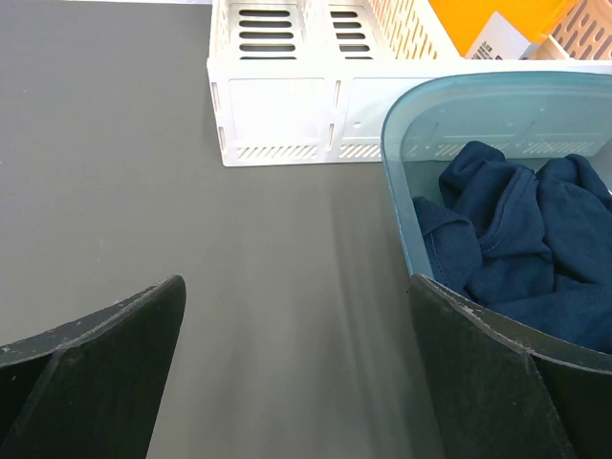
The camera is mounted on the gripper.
Where along the depth axis is the crumpled navy t-shirt @ (516, 251), counting from the camera? Roughly is fine.
21 cm
Give me the range from the camera to point (596, 308). Roughly is fine.
19 cm
If you stretched a string from the teal tub @ (449, 105) straight to the white slotted rack @ (287, 105), how long would it be? Roughly is fine.
11 cm
Tell me the distance from the viewpoint to the teal tub @ (449, 105). Roughly is fine.
26 cm
In this picture, how far from the camera is the white slotted rack @ (287, 105)? Roughly is fine.
26 cm
